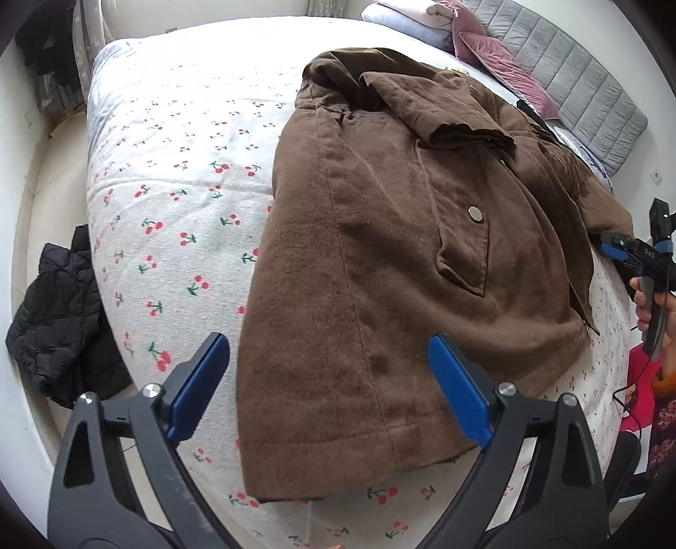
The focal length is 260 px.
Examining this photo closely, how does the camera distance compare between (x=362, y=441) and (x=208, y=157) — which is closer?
(x=362, y=441)

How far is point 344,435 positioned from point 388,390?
0.027 meters

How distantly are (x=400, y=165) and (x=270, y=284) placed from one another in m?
0.137

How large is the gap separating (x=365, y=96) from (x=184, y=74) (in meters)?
0.274

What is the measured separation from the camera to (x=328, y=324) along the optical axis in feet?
0.340

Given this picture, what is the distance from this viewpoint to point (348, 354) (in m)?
0.100

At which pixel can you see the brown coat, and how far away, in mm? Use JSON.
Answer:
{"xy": [401, 253], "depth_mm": 135}

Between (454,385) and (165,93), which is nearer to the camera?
(454,385)

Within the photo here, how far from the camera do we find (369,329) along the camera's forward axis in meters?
0.110

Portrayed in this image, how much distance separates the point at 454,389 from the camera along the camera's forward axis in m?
0.081

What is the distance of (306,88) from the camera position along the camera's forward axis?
253mm

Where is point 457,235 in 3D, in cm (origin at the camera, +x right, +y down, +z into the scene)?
(8.7, -2.2, 15.9)

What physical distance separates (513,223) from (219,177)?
0.777ft

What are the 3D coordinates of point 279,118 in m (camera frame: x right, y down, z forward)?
(-0.048, -0.148, 0.225)

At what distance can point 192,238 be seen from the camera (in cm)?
13.9

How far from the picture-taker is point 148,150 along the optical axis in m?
0.176

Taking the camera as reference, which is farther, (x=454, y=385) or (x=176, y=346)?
(x=176, y=346)

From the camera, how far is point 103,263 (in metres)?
0.128
